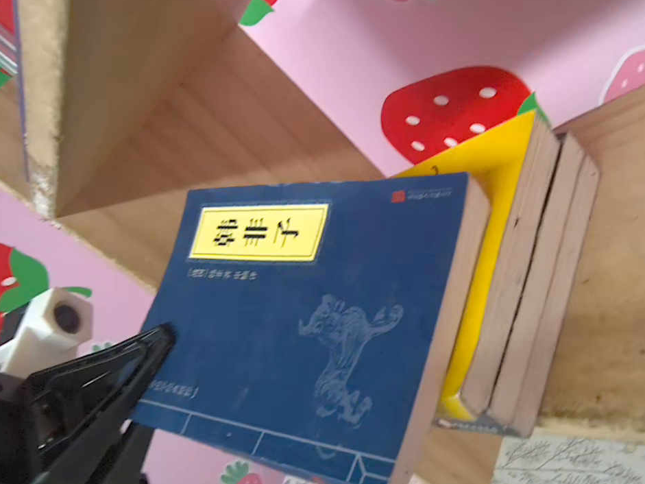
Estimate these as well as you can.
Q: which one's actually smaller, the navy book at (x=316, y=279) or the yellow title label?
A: The yellow title label
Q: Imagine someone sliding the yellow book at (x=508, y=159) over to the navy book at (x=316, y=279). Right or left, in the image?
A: Left
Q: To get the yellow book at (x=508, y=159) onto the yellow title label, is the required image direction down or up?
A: Down
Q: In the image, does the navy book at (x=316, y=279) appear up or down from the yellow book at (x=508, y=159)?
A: Down
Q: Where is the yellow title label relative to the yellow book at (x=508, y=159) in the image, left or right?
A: Left
